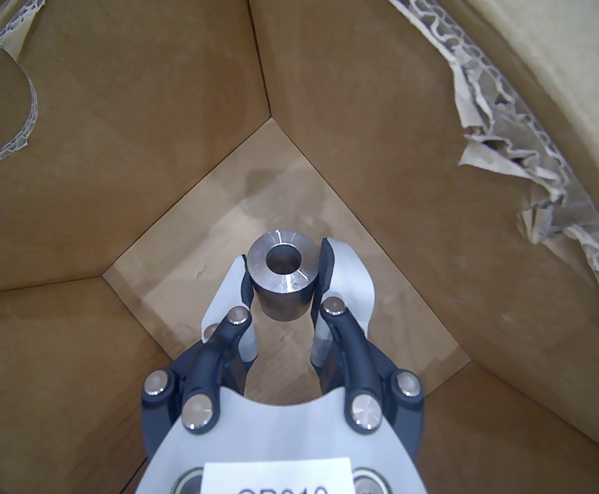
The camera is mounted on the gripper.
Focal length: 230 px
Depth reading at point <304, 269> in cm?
10.8

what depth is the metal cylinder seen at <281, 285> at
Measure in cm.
10.4

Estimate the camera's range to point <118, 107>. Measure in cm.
10.0

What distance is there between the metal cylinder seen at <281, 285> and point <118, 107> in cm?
11.3

